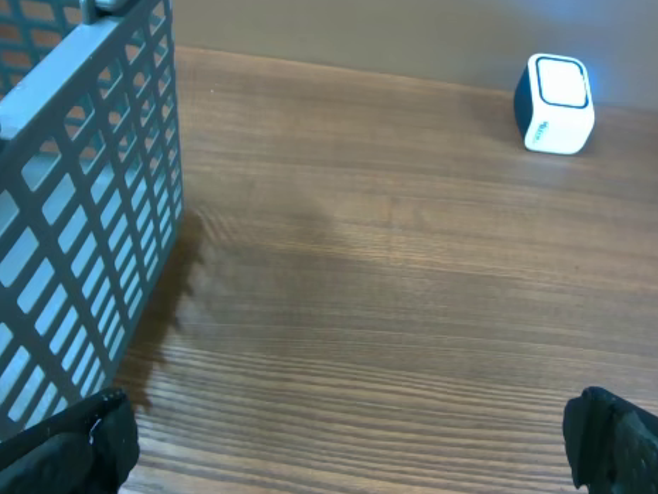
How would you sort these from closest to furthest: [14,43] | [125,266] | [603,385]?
[125,266], [14,43], [603,385]

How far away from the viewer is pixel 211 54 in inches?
27.62

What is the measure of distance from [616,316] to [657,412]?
4.02 inches

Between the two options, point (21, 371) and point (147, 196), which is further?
point (147, 196)

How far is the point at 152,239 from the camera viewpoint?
14.99 inches

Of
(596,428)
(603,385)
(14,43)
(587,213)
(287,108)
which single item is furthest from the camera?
(287,108)

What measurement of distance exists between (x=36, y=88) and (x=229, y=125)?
0.408m

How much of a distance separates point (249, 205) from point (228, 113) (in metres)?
0.169

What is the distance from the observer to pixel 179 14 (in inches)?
26.81

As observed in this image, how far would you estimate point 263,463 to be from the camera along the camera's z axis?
35.4cm

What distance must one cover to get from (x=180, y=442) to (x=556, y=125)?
1.893 feet

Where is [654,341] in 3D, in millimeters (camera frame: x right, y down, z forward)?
(337, 98, 450)

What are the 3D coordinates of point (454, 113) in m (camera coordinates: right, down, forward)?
(0.186, -0.196, 0.666)

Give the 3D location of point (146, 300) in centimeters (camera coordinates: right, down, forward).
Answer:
(-15.4, 4.6, 40.0)

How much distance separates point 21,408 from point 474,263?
41.0 centimetres

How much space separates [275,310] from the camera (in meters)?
0.438

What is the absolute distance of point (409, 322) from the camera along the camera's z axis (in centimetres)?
44.3

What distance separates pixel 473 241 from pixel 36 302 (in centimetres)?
41.9

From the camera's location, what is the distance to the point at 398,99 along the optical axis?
67.3cm

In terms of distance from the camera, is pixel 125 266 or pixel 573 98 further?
pixel 573 98

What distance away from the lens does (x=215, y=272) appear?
1.505 ft

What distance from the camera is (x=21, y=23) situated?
364 mm
